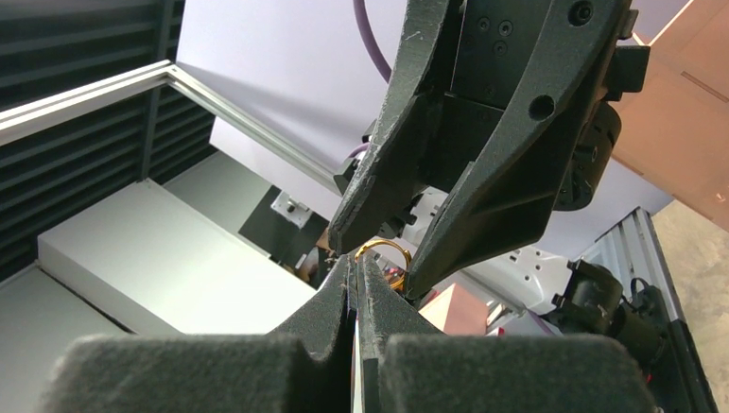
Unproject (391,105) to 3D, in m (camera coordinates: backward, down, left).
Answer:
(-0.173, -0.042, -0.011)

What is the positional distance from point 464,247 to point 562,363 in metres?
0.134

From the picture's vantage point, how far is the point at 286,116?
868 mm

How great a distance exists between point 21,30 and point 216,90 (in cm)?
184.6

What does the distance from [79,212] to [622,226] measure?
3632 mm

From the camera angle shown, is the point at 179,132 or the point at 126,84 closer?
the point at 126,84

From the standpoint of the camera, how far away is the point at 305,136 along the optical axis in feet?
2.870

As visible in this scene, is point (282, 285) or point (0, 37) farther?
point (282, 285)

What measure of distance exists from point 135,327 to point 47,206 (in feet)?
3.501

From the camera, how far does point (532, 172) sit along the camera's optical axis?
172mm

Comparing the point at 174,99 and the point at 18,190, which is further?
the point at 174,99

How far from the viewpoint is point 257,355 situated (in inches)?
1.28

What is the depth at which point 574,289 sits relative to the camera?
46.4 centimetres

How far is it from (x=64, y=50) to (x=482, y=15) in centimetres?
280.0

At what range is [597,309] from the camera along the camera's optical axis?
1.490 feet

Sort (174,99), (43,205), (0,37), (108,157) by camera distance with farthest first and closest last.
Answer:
(174,99), (108,157), (43,205), (0,37)

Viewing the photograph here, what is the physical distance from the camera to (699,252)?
20.89 inches

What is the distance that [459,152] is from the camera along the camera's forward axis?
0.200 meters

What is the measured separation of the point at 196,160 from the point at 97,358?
427.0 cm

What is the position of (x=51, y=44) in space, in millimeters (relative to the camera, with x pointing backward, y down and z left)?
(-2170, -860, 1666)

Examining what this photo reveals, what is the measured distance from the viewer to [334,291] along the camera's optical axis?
0.104 metres

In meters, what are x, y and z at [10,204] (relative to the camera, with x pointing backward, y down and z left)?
(-2.538, -0.012, 2.230)

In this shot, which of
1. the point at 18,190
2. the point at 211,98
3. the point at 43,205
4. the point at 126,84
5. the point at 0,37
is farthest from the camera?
the point at 43,205
